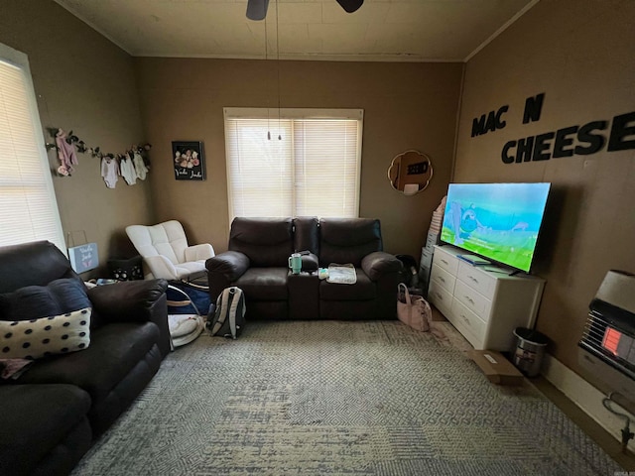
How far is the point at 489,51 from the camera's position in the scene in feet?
8.55

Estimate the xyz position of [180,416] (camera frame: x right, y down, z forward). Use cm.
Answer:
(-83, 108, 150)

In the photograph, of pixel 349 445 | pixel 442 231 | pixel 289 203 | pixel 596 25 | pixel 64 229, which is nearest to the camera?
pixel 349 445

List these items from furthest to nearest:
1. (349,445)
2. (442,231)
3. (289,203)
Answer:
(289,203)
(442,231)
(349,445)

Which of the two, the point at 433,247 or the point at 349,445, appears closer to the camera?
the point at 349,445

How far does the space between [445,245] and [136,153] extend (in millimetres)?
3900

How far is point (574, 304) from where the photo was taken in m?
1.69

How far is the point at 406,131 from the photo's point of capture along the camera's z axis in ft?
10.7

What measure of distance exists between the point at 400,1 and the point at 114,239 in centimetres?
361

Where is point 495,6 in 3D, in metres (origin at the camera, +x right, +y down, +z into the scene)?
(1.52, -1.98, 2.12)

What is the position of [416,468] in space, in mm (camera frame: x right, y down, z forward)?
(491, 1147, 1233)

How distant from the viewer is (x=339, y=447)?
1.33 m

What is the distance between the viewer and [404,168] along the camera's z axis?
3.33 m

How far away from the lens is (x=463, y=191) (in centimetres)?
255

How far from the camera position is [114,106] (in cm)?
273

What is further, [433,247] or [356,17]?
[433,247]

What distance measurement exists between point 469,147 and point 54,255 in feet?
13.3

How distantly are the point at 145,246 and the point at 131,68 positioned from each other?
2164 mm

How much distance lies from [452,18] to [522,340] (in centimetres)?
284

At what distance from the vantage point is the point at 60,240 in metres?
2.14

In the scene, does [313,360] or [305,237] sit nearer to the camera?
[313,360]

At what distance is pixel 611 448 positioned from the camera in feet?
4.39

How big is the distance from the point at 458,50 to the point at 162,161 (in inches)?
151
